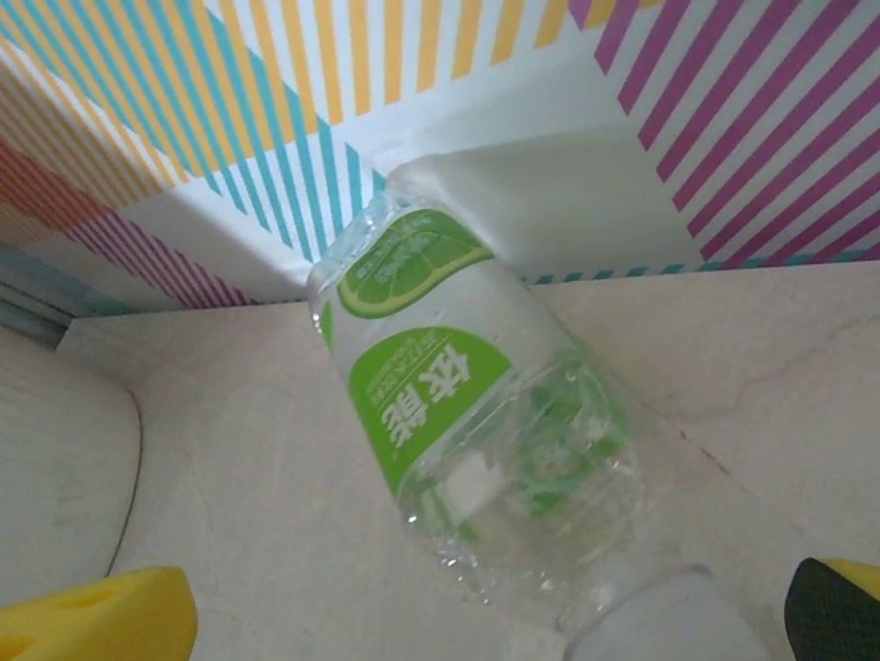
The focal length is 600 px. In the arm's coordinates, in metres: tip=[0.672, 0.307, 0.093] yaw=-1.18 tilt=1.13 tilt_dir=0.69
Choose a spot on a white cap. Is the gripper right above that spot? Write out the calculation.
White cap: at (671, 649)
Spot straight below the gripper: (569, 623)
Offset right in the image ≈ 0.019 m
Offset up in the image ≈ -0.006 m
Image right, in the arm's axes = (cos(yaw), sin(yaw)) = (cos(-1.18), sin(-1.18)) = (0.381, -0.925)
Image up, in the arm's axes = (-sin(yaw), cos(yaw)) = (0.925, 0.381)
Move = offset right × image right + offset up × image up = 0.019 × (0.381, -0.925) + (-0.006) × (0.925, 0.381) = (0.002, -0.020) m
Target = tip + move = (0.672, 0.307) + (0.002, -0.020) = (0.674, 0.287) m
Distance to move = √(0.002² + (-0.020)²) = 0.02010 m
Lined up (within 0.02 m)? 0.02010 ≥ 0.02, so no
